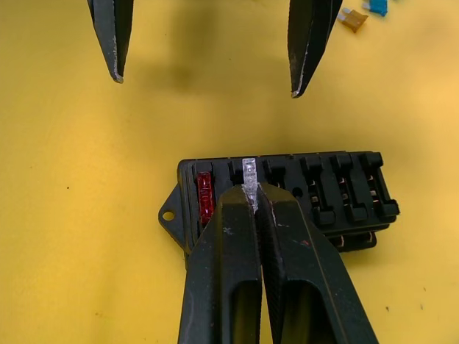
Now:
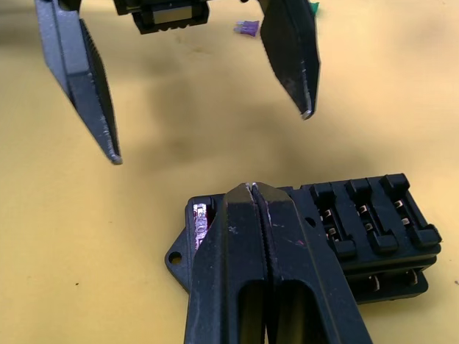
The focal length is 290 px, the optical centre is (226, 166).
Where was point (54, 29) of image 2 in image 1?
out of view
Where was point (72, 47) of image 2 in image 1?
out of view
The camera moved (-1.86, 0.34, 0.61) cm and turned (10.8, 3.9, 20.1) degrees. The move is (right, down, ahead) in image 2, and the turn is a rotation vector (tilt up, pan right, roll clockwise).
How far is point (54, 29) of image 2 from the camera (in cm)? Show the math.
Same point in image 1: out of view, so can't triangulate
Depth by eye ≈ 10.0 cm
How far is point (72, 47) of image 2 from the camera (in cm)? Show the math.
Same point in image 1: out of view, so can't triangulate
Depth by eye ≈ 9.9 cm
